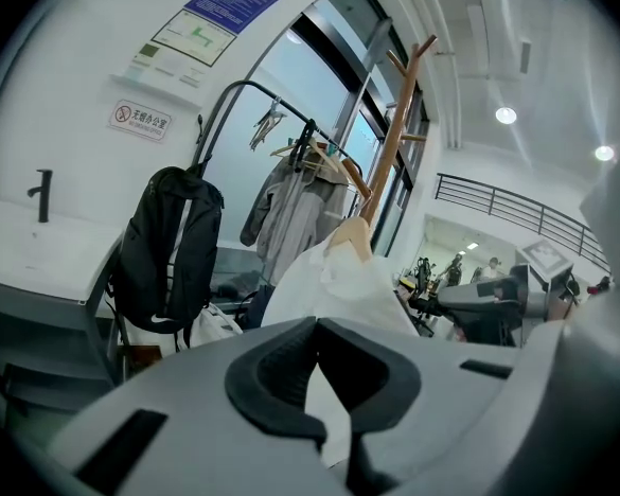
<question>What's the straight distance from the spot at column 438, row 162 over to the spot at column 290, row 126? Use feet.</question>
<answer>15.5 feet</answer>
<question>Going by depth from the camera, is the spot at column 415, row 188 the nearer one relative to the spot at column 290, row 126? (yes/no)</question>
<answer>no</answer>
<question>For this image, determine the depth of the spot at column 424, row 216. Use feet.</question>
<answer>11.9 feet</answer>
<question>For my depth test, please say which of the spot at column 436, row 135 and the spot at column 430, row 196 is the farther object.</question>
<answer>the spot at column 430, row 196</answer>
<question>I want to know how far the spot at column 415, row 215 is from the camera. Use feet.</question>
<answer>10.1 feet</answer>
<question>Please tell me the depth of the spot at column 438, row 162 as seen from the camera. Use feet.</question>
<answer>11.1 feet</answer>
